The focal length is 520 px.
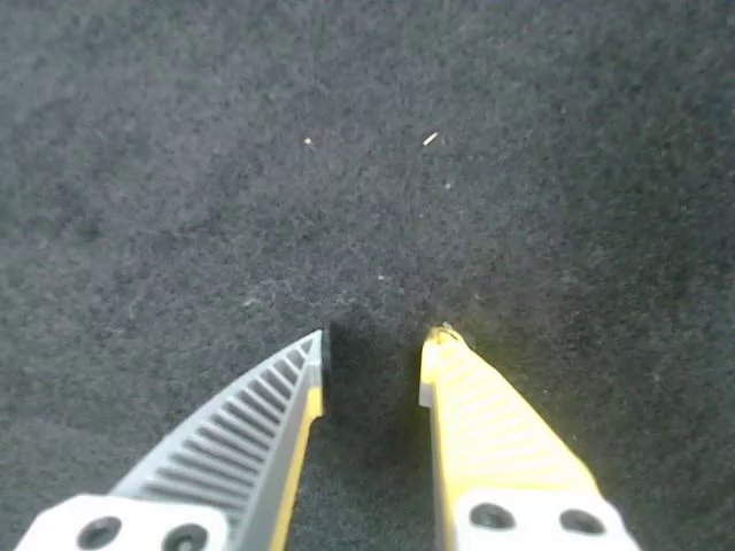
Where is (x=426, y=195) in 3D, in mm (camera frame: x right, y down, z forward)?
(14, -14, 102)

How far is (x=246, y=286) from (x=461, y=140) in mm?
52

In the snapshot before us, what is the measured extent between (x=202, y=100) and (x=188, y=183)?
0.052ft

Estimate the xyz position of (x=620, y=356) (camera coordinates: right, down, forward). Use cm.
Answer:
(5.8, 1.9, 11.5)

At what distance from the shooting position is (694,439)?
0.410 feet

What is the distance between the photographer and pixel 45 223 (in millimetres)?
106

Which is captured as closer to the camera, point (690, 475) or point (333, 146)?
point (333, 146)

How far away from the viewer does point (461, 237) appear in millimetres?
104

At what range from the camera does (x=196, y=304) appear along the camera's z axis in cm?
11.0

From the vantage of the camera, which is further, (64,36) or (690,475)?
(690,475)

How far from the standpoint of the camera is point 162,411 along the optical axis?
0.395ft

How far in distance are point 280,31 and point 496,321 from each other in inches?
2.82

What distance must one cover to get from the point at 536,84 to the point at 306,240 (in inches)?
2.07

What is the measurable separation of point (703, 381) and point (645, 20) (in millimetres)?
78

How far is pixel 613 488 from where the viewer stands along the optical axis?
0.129m

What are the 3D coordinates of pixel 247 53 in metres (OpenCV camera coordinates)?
(-0.019, -0.039, 0.094)

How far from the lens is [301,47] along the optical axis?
93 millimetres

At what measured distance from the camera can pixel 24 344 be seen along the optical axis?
11.6 centimetres

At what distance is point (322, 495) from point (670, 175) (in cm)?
10.7

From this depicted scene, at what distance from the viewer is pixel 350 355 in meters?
0.116

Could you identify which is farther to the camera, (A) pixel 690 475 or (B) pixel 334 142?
(A) pixel 690 475
